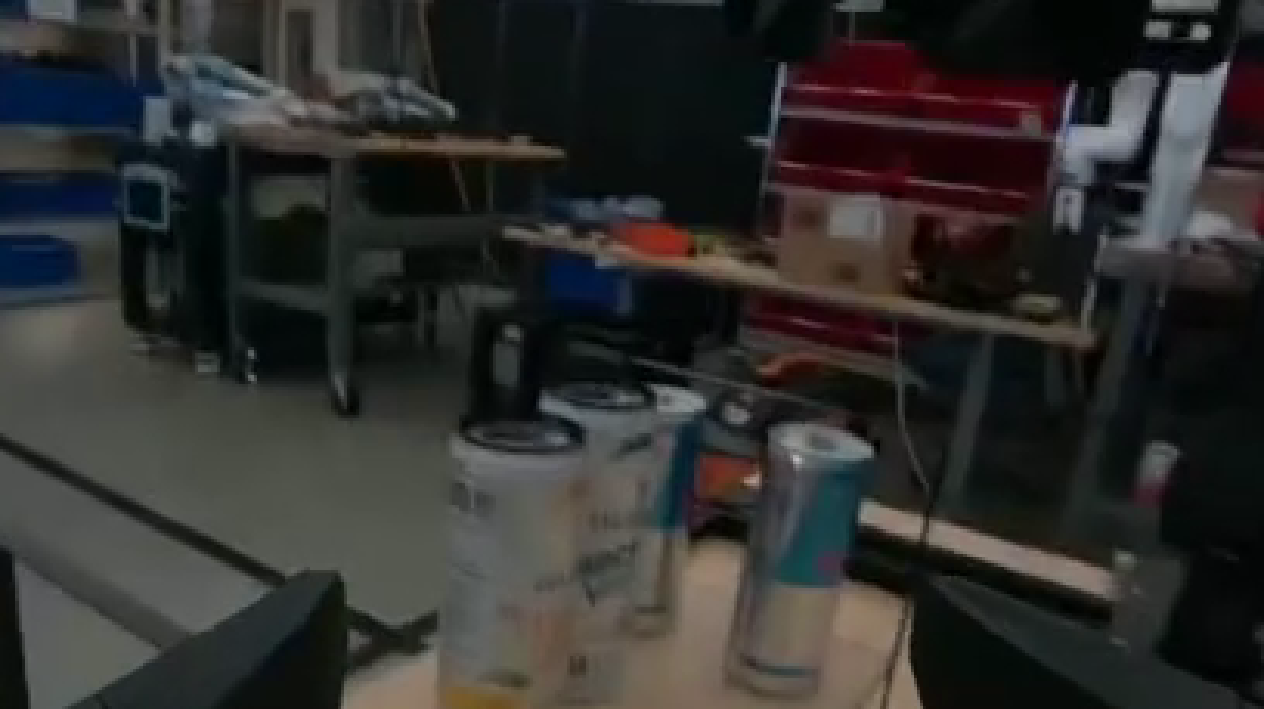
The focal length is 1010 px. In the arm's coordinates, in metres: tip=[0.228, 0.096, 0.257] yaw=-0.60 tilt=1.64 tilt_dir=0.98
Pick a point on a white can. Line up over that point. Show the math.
White can: pixel (518, 459)
Going straight down, the gripper lands: below the picture
Gap right in the picture ~ -0.020 m
Gap up in the picture ~ 0.271 m
Picture right, in the arm's axes = (cos(yaw), sin(yaw)) = (cos(-0.60), sin(-0.60)) = (0.825, -0.565)
Picture up, in the arm's axes = (-sin(yaw), cos(yaw)) = (0.565, 0.825)
Move = gap right * picture right + gap up * picture up = -0.020 * (0.825, -0.565) + 0.271 * (0.565, 0.825) = (0.137, 0.235) m
New position = tip + move = (0.228, 0.096) + (0.137, 0.235) = (0.365, 0.331) m
Length of the move = sqrt(0.137**2 + 0.235**2) = 0.272 m
Lined up already (within 0.02 m)? 0.272 >= 0.02, so no
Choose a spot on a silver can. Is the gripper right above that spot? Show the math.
Silver can: pixel (816, 456)
Going straight down, the gripper lands: below the picture
Gap right in the picture ~ 0.121 m
Gap up in the picture ~ 0.367 m
Picture right, in the arm's axes = (cos(yaw), sin(yaw)) = (cos(-0.60), sin(-0.60)) = (0.825, -0.565)
Picture up, in the arm's axes = (-sin(yaw), cos(yaw)) = (0.565, 0.825)
Move = gap right * picture right + gap up * picture up = 0.121 * (0.825, -0.565) + 0.367 * (0.565, 0.825) = (0.307, 0.234) m
New position = tip + move = (0.228, 0.096) + (0.307, 0.234) = (0.535, 0.330) m
Length of the move = sqrt(0.307**2 + 0.234**2) = 0.386 m
Lined up (within 0.02 m)? 0.386 >= 0.02, so no
